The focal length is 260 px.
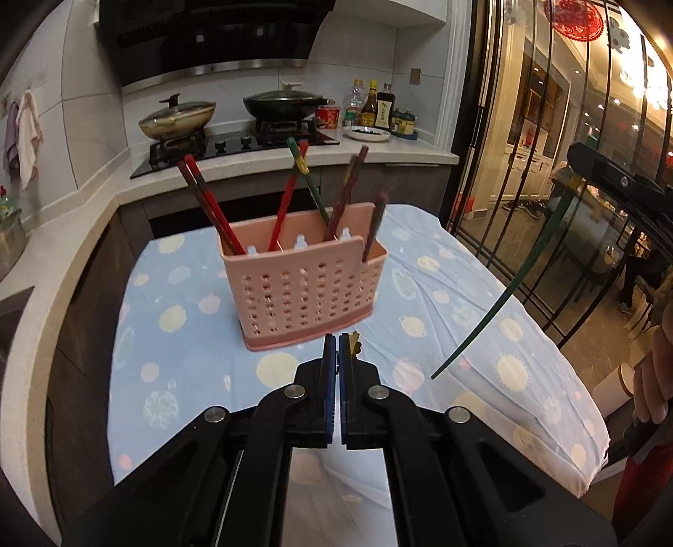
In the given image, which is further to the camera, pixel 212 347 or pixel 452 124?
pixel 452 124

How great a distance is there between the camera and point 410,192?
1031 millimetres

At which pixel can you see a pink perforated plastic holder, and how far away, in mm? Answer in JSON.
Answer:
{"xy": [301, 290], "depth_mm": 272}

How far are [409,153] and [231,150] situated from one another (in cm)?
65.6

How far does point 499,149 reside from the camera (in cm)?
184.1

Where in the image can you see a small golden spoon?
[354,343]

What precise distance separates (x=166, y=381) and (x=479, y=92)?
1.391m

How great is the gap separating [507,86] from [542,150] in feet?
5.818

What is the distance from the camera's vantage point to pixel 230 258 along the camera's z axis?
21.2cm

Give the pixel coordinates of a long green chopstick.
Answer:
(522,273)

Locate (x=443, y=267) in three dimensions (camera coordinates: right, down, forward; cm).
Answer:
(20.4, -1.1, 46.7)

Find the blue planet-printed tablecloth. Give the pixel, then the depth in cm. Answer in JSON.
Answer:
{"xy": [189, 337], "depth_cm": 30.3}

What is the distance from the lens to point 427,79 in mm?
954

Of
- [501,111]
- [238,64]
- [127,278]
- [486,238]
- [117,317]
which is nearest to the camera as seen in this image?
[117,317]

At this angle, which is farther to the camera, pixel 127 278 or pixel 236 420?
pixel 127 278

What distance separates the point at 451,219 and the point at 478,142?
41.5 cm

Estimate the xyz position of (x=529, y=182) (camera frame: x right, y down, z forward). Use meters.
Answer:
(2.762, -1.311, 2.804)

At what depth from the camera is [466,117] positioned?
90.4 centimetres

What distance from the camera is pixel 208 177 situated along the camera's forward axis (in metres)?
0.656

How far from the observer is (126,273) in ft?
1.960

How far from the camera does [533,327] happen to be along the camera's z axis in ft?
1.197
